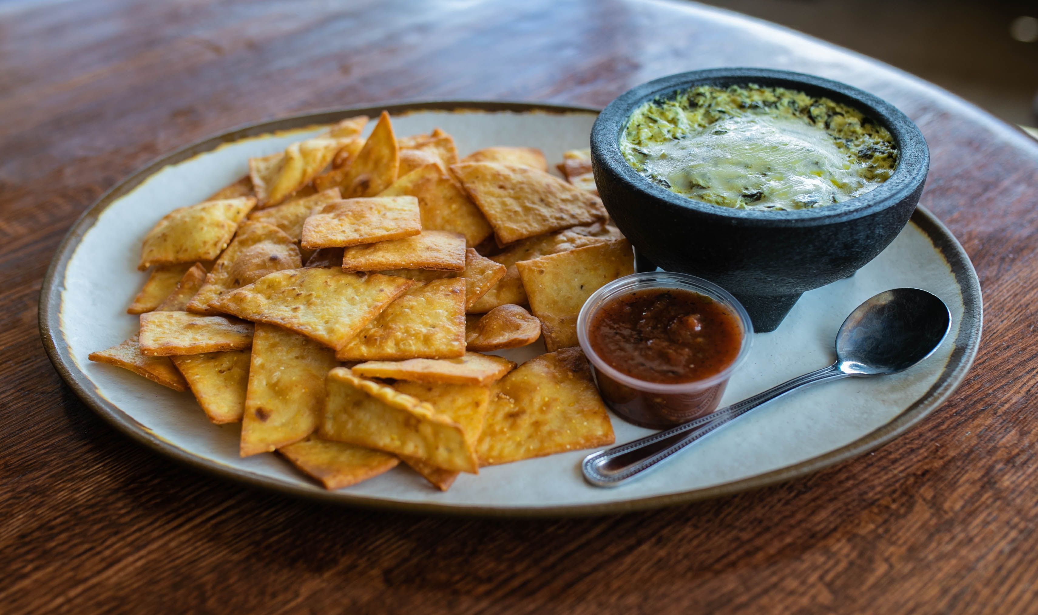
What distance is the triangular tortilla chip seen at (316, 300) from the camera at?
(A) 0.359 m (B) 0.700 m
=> A
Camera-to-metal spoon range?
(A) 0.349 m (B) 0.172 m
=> A
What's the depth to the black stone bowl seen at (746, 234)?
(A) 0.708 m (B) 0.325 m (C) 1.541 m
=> B
